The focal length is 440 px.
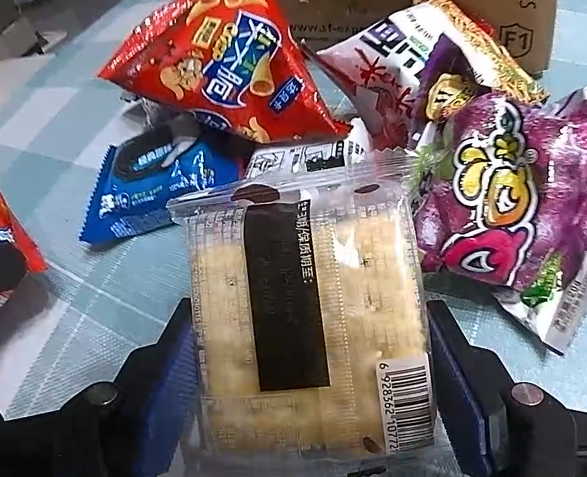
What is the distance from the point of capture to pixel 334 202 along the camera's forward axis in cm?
10.2

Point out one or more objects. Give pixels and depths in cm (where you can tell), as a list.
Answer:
- purple candy bag [528, 207]: 11.0 cm
- clear cracker pack [310, 322]
- red chip bag [214, 64]: 15.3 cm
- white-red bag [407, 57]: 14.9 cm

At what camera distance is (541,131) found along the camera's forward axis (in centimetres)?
10.8

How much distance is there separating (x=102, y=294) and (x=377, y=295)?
0.140 metres

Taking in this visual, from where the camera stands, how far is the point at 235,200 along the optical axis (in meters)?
0.111

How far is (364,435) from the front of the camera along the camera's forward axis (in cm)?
8.9

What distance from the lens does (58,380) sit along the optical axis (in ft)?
0.530

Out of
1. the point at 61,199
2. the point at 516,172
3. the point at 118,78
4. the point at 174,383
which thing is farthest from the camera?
the point at 61,199

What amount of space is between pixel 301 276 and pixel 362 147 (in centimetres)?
7.7

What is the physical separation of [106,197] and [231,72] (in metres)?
0.082

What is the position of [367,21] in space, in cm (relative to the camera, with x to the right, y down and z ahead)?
(4.0, -11.8, 21.5)

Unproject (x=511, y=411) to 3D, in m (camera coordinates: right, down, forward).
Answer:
(0.039, 0.032, 0.068)

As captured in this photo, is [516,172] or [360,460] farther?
[516,172]

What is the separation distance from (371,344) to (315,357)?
13mm

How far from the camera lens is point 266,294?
10.1 centimetres

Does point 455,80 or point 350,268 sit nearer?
point 350,268

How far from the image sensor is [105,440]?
6.4 cm

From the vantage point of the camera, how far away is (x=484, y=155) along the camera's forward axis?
0.377ft
